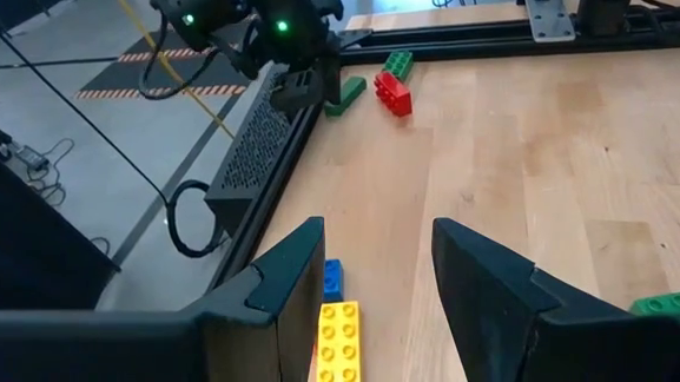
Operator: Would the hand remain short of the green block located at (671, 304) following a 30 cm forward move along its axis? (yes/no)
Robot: No
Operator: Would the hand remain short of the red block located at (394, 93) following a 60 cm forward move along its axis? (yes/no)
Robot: No
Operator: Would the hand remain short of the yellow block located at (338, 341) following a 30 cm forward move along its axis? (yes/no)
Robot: No
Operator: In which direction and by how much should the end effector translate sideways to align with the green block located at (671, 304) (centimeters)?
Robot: 21 cm to the right
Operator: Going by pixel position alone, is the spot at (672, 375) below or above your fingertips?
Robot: Below
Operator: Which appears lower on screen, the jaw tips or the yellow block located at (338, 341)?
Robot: The yellow block located at (338, 341)
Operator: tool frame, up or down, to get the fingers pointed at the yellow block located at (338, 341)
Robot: Down
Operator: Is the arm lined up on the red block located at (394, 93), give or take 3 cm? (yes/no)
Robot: No
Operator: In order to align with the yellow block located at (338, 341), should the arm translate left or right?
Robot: Left
